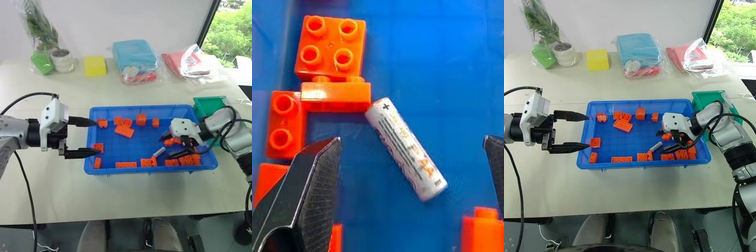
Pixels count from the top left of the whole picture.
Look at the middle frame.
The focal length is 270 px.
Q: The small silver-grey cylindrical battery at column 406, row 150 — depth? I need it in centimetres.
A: 12.3 centimetres.
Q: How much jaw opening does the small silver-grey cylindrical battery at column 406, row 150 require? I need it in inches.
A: 0.5 inches.
